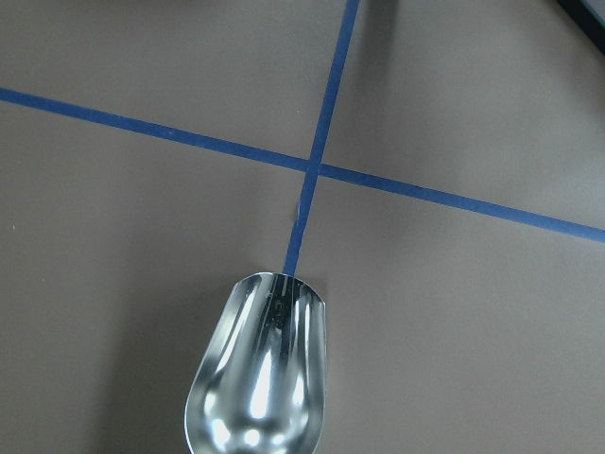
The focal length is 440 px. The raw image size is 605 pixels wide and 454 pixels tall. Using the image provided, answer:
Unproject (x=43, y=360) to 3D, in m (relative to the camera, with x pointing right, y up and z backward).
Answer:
(-0.201, -0.105, -0.338)

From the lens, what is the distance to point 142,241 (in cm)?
34.5

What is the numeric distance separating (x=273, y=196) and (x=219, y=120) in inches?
2.94

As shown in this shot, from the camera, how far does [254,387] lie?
1.025 ft

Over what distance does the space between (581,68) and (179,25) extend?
1.096 ft

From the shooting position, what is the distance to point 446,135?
35.6cm

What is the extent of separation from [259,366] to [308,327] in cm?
4.6

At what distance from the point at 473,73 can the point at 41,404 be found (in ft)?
1.42

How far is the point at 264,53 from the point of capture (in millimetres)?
355

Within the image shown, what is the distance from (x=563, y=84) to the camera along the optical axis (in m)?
0.36

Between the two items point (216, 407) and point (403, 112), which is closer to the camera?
point (216, 407)

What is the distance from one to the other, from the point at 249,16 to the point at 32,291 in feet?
0.91

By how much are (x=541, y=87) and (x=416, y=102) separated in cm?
10.5

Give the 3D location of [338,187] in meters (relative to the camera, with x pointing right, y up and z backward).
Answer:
(0.028, 0.030, -0.352)

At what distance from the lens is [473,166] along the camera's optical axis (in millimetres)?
355

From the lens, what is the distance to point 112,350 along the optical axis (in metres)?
0.34

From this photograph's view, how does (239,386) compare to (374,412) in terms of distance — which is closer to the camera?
(239,386)

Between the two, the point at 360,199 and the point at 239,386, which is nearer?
the point at 239,386

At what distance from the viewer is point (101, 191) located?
13.61 inches

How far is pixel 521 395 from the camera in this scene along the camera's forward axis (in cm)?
34.8

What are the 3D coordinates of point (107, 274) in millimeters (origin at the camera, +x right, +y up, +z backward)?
(-154, -39, -343)
